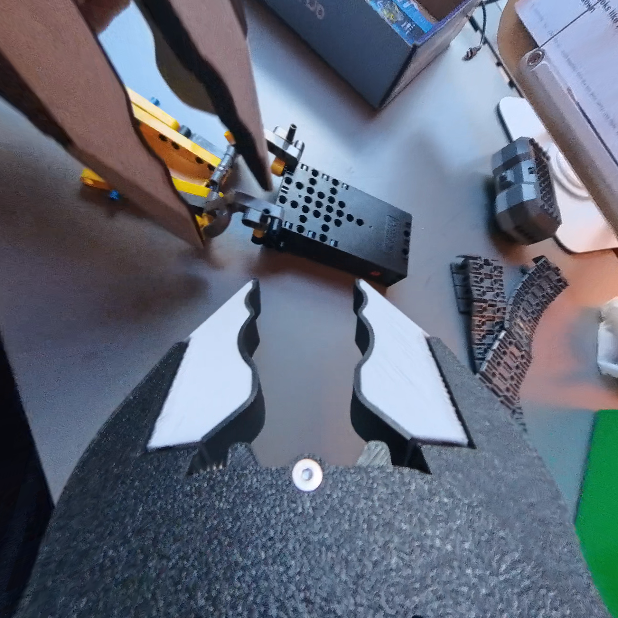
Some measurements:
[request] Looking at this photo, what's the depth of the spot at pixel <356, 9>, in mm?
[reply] Approximately 212 mm.
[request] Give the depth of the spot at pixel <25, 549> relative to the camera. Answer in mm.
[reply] Approximately 142 mm.
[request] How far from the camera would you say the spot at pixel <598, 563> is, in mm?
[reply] Approximately 180 mm.
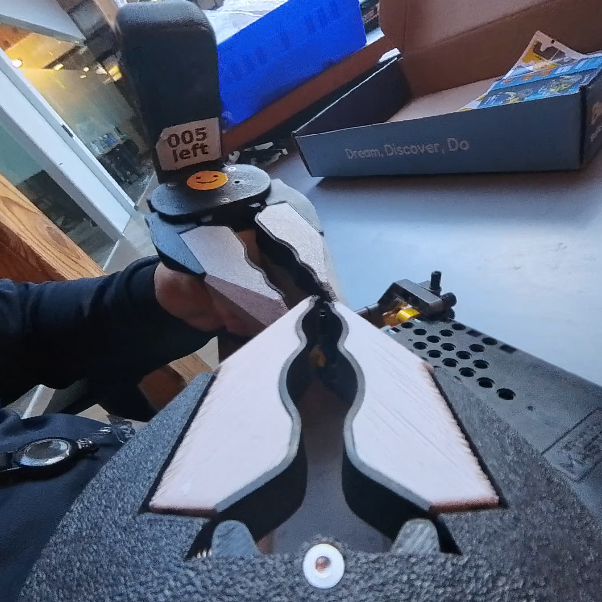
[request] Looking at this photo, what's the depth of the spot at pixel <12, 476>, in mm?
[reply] Approximately 210 mm.
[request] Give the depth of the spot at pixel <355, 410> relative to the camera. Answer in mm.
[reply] Approximately 81 mm.
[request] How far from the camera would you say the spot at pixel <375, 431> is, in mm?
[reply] Approximately 74 mm.
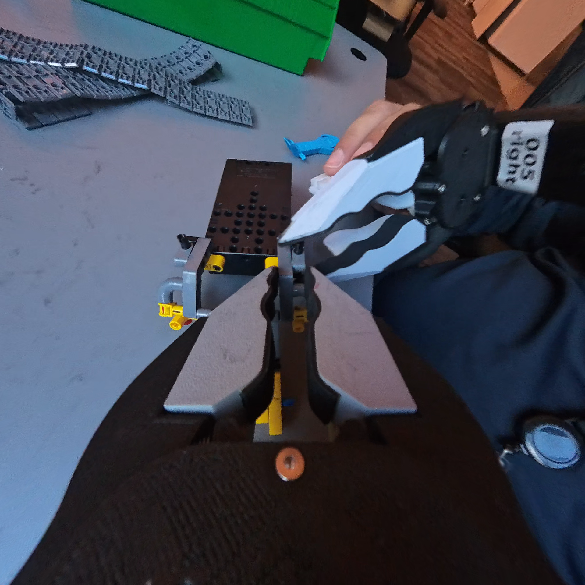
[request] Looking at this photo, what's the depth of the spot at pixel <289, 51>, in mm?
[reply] Approximately 323 mm.
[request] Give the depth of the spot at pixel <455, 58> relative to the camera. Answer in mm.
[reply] Approximately 3217 mm.
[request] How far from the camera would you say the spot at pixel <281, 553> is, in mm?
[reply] Approximately 39 mm.
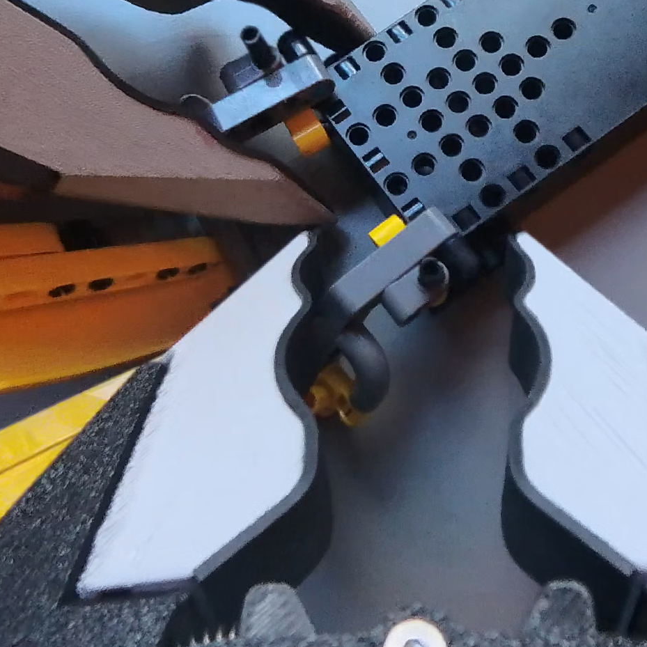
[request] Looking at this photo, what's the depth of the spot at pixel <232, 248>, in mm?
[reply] Approximately 163 mm.
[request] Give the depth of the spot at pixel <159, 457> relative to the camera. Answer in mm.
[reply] Approximately 81 mm.
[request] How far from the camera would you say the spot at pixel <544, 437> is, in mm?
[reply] Approximately 76 mm.
